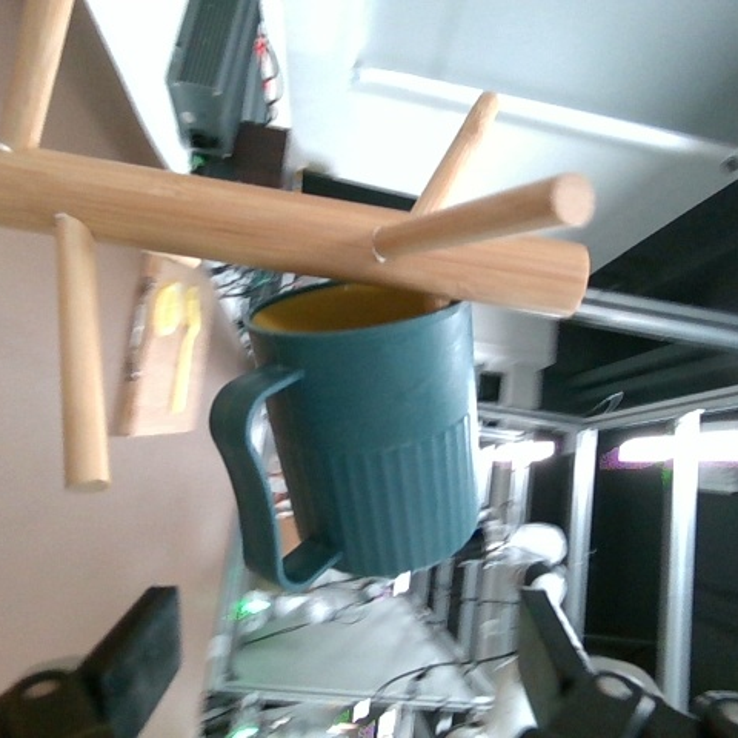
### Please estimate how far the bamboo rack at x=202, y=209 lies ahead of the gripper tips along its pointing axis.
About 1.6cm

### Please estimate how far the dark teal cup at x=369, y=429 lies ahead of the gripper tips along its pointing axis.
About 1.7cm

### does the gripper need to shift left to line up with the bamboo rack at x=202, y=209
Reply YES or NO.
YES

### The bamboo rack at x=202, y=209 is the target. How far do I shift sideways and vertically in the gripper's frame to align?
4.3cm to the left; 10.9cm up

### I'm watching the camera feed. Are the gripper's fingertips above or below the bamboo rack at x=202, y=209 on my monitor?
Below

